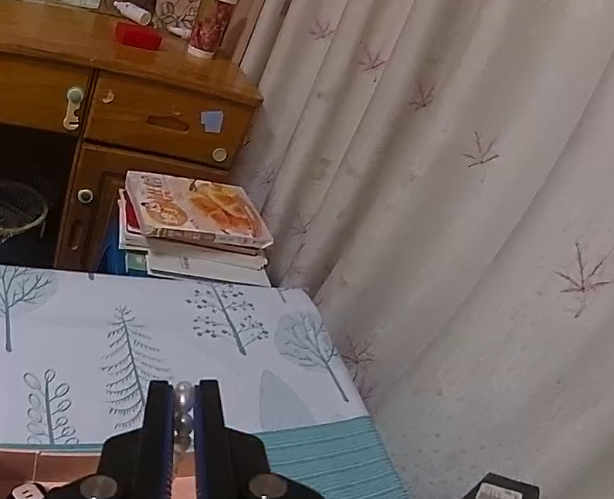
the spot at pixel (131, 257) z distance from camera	81 cm
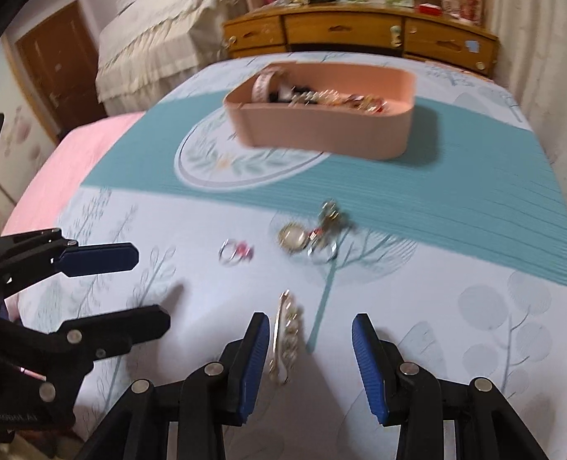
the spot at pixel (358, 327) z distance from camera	10 cm
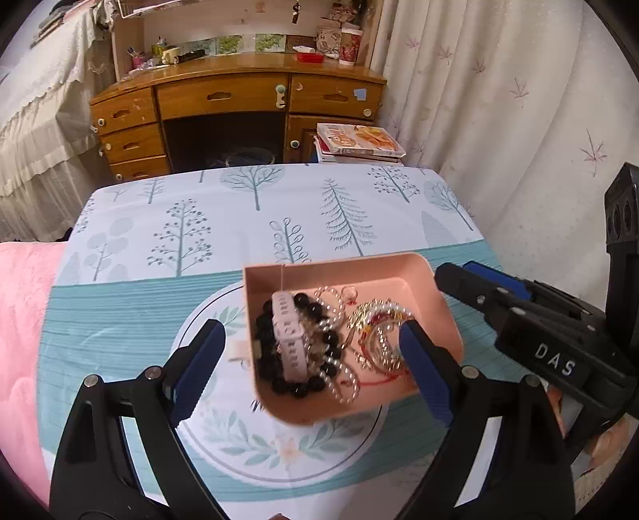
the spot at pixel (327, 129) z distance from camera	77 cm
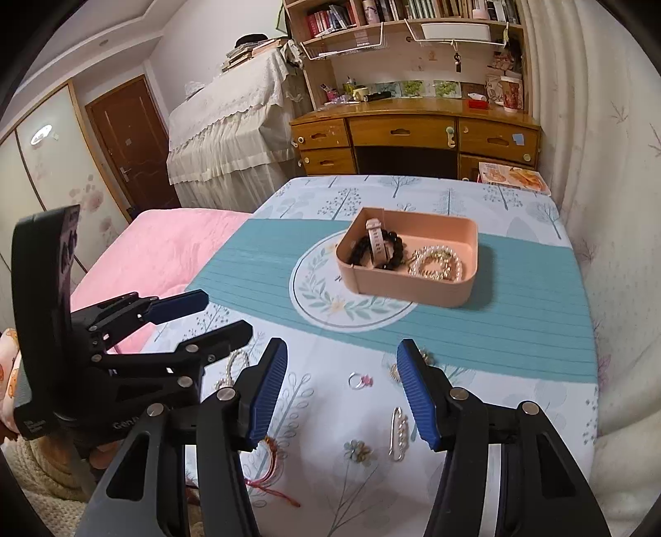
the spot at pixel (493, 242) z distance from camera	40 cm
